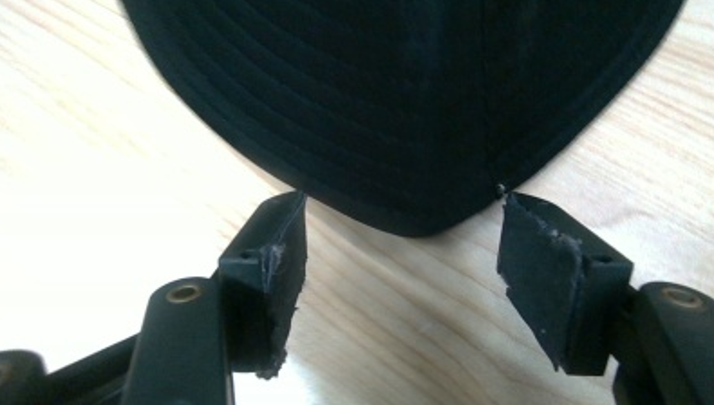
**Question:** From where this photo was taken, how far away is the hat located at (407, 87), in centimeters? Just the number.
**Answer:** 13.8

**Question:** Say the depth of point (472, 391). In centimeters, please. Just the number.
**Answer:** 11.0

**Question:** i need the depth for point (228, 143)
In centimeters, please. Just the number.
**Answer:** 13.9

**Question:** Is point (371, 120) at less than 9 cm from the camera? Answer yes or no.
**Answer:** No.

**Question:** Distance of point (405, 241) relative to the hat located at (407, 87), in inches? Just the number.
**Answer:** 2.1

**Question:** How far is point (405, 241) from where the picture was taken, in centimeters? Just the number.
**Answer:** 12.5

